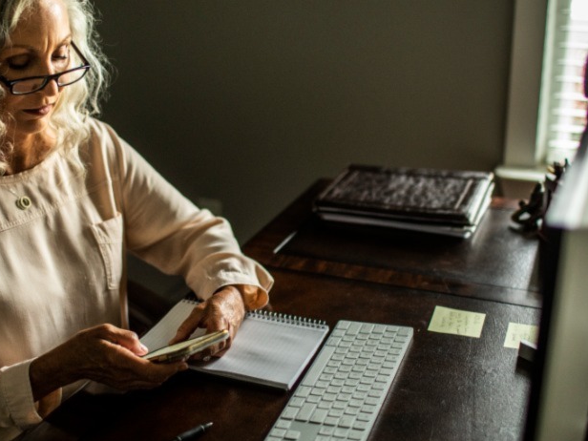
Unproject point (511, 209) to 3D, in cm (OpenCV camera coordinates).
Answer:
(50, -3, 192)

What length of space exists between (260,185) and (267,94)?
11.8 inches

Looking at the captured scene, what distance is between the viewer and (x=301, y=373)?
1.27 m

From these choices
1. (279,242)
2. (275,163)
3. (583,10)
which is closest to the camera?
(279,242)

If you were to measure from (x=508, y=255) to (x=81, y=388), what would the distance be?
0.89 meters

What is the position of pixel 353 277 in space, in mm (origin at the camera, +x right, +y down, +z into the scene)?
(114, 109, 1585)

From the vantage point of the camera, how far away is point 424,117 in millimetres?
2327

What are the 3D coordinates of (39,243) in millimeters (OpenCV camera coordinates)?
(-449, 41, 1432)

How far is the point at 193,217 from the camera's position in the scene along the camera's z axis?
5.53 feet

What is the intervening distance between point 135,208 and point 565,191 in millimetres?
1101

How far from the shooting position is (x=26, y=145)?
145 cm

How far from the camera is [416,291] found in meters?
1.53

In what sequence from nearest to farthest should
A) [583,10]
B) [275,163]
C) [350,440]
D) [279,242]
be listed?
[350,440]
[279,242]
[583,10]
[275,163]

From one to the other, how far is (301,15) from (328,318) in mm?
1203

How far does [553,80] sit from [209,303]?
1241mm

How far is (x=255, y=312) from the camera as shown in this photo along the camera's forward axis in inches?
57.6

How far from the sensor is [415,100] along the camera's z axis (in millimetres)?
2320

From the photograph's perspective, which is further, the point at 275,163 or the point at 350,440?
the point at 275,163

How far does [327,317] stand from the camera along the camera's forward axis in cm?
143

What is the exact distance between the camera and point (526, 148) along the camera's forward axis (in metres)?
2.22

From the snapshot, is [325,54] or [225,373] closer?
[225,373]

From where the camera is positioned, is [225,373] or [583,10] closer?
[225,373]

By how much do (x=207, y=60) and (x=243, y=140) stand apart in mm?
273
